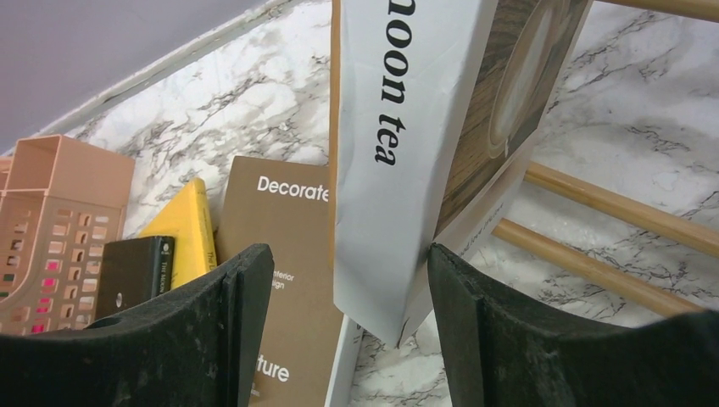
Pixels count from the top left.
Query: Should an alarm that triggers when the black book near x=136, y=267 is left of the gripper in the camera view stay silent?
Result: no
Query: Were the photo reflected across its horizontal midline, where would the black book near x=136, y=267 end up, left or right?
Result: left
